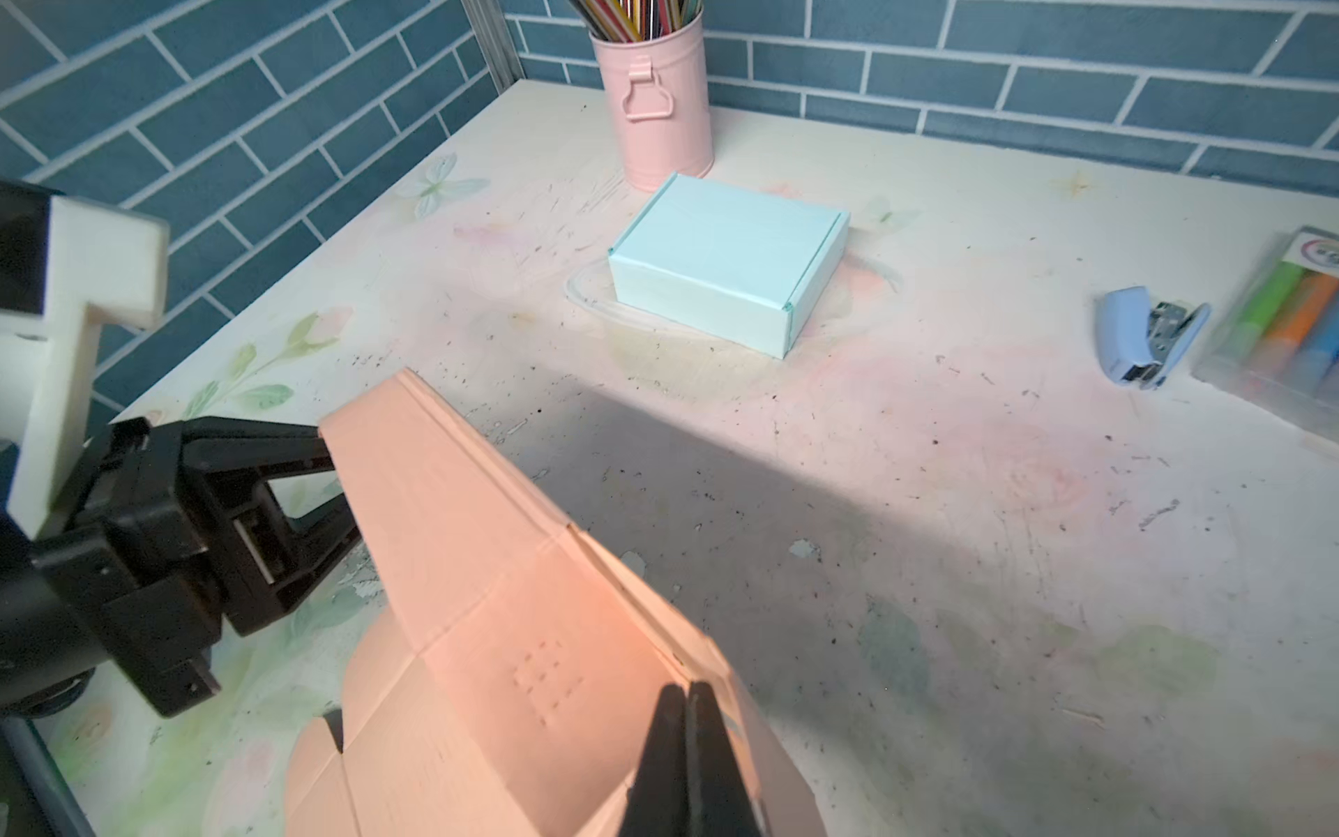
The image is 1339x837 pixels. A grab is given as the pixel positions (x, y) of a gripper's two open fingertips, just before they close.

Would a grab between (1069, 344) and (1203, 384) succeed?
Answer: Yes

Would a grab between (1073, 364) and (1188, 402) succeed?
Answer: Yes

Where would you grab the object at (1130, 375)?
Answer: [[1082, 329], [1192, 365]]

